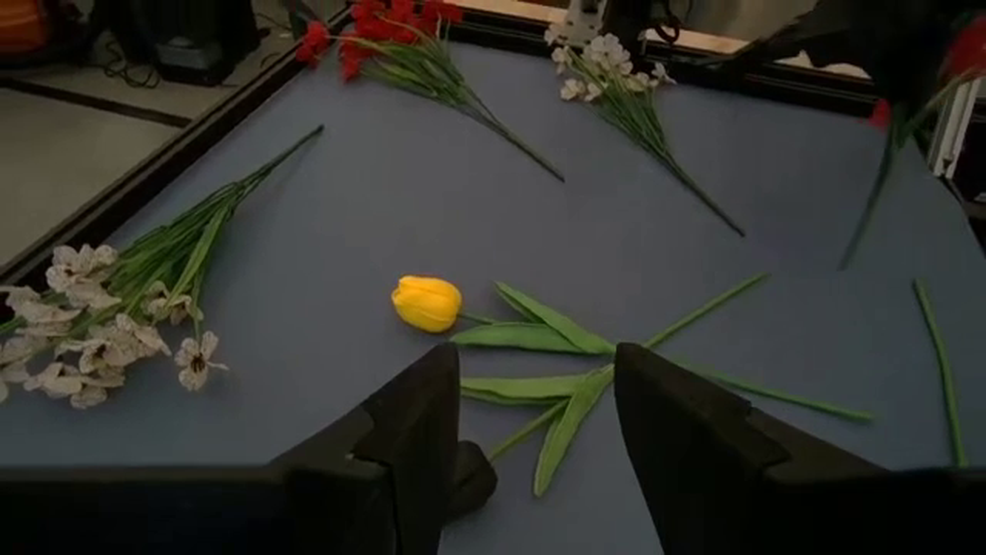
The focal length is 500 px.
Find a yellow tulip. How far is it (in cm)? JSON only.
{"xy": [425, 298], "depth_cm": 32.8}
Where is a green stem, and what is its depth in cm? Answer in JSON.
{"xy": [940, 349], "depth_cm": 36.8}
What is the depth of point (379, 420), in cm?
7.0
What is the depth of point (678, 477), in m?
0.078
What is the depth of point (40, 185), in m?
1.687
